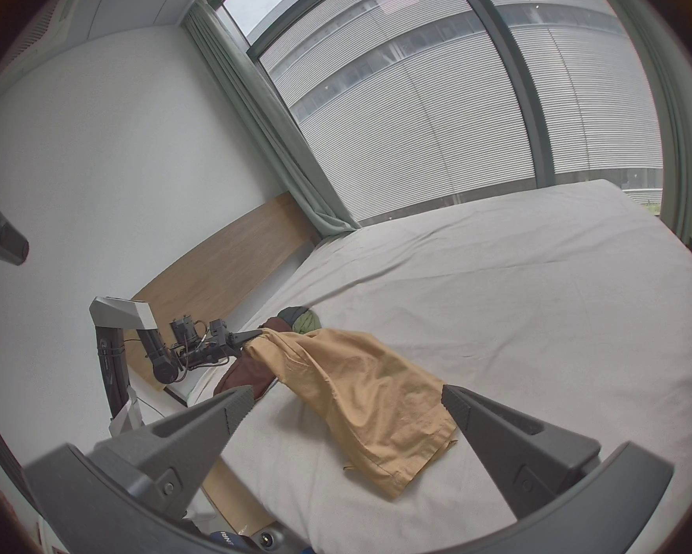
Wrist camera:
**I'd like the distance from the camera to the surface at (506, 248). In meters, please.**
0.567 m.

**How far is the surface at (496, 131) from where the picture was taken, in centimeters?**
82.2 cm.

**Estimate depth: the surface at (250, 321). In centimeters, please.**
101.6 cm.

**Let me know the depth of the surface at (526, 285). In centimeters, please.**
41.9 cm.

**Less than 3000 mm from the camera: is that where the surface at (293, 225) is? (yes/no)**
Yes.

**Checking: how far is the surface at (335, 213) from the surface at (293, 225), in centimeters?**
32.1 cm.

